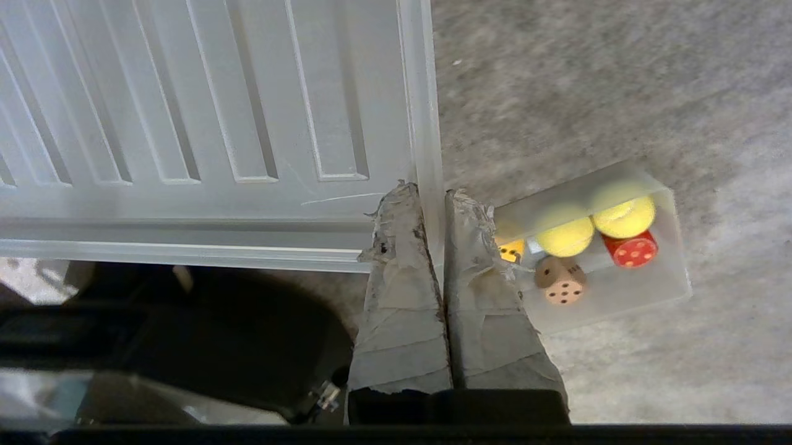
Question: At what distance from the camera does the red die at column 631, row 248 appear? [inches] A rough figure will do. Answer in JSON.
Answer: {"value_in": 19}

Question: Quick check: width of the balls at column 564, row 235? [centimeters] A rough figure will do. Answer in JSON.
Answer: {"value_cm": 6}

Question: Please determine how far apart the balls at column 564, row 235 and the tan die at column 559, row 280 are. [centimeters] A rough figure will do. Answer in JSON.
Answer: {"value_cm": 8}

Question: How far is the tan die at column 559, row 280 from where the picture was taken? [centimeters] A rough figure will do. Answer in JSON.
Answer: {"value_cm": 52}

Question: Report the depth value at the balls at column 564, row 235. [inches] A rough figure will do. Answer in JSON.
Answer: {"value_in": 18}

